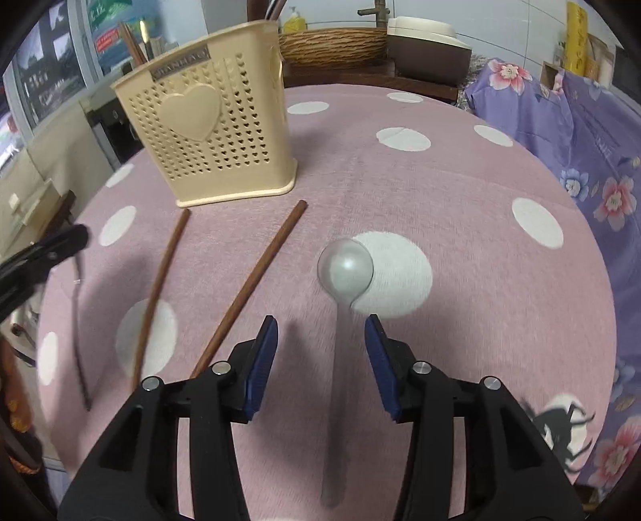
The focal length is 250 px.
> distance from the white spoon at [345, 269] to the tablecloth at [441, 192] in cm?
12.4 centimeters
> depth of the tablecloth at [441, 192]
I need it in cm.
20.6 centimeters
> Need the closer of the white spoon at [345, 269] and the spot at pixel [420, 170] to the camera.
The white spoon at [345, 269]
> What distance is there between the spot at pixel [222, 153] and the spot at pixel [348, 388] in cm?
19.9 centimeters
